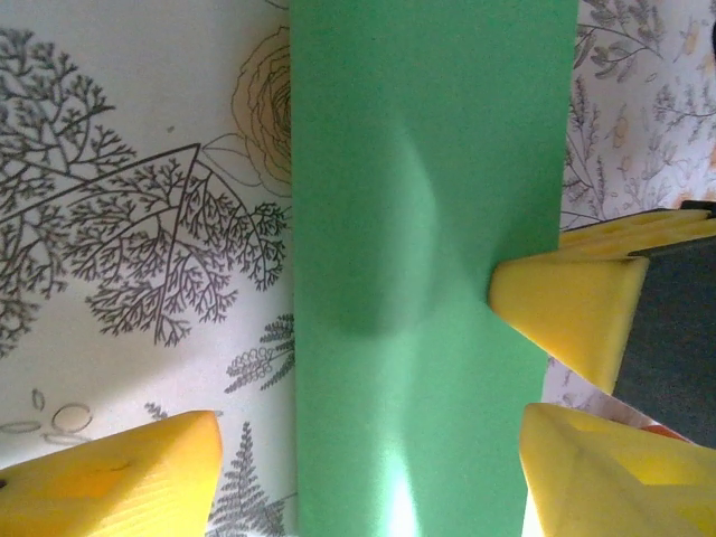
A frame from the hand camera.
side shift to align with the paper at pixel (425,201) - 1.4 cm right
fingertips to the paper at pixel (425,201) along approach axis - 3.7 cm
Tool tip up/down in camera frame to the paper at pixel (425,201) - up
